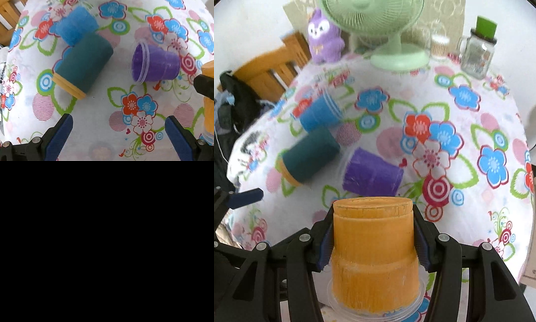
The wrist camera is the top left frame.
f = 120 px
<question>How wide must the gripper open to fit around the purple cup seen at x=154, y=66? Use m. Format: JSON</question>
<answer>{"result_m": 0.060}</answer>
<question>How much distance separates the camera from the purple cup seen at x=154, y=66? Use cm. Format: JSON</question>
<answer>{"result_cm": 17.4}</answer>
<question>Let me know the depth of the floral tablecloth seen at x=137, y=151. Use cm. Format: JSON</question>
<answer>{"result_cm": 19.8}</answer>
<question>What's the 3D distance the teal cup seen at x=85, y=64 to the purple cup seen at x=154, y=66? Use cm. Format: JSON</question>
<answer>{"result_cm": 10.5}</answer>
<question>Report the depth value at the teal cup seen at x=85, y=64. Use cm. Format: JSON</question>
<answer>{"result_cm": 18.3}</answer>
